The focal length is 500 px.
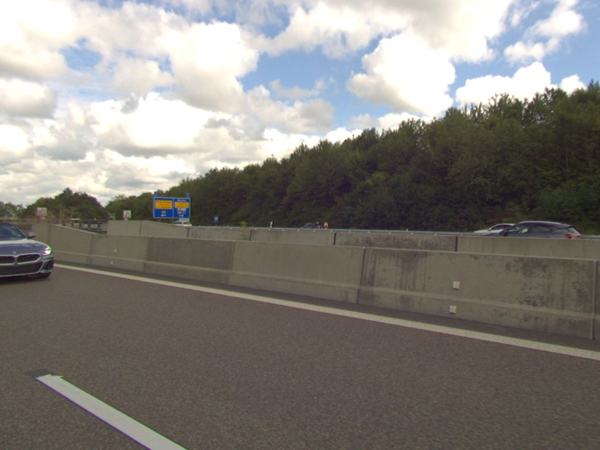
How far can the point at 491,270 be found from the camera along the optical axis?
21.4 ft

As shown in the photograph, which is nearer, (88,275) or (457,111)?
(88,275)

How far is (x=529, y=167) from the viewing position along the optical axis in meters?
52.2

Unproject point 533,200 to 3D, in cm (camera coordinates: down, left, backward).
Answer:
(-252, -2537, -5240)

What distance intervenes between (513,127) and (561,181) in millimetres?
8447

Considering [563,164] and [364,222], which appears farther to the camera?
[364,222]

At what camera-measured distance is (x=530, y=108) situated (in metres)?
63.1

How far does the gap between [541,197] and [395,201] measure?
22630 millimetres

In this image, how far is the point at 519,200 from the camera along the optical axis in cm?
5373

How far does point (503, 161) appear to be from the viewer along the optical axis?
56217mm

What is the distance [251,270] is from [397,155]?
228 feet

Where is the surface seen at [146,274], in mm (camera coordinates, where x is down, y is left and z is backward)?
(1167, 3741, -12693)

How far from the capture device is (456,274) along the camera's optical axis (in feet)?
22.7

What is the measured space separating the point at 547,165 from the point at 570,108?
8.41 m

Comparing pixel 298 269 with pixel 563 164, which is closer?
pixel 298 269

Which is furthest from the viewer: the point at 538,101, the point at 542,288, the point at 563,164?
the point at 538,101

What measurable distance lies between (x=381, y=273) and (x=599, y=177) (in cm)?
4598

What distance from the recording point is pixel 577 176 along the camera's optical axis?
52647 millimetres

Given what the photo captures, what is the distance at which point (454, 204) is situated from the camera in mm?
59115

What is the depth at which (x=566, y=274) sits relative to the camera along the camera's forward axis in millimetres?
5837

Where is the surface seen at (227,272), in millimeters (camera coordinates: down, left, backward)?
(948, 1472, -10604)

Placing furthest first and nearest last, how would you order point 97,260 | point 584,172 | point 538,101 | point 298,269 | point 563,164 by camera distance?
point 538,101 > point 563,164 > point 584,172 > point 97,260 > point 298,269

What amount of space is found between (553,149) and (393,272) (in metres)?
51.1
